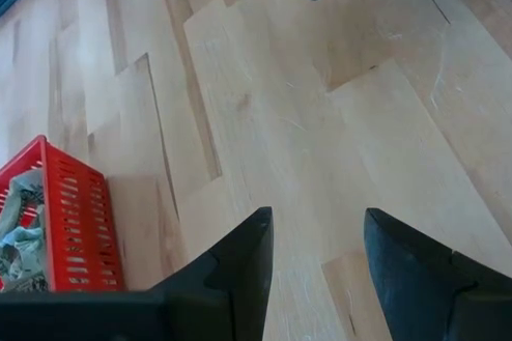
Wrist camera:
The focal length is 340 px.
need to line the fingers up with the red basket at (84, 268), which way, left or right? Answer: Easy: left.
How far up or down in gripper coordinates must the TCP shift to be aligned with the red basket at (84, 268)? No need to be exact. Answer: Shift 8 centimeters down.
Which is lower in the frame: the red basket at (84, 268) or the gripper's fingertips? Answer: In the frame, the red basket at (84, 268) appears lower than the gripper's fingertips.
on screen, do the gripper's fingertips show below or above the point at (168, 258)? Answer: In the photo, the gripper's fingertips are above the point at (168, 258).
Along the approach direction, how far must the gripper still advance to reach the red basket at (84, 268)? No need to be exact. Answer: 8 centimeters along the approach axis.
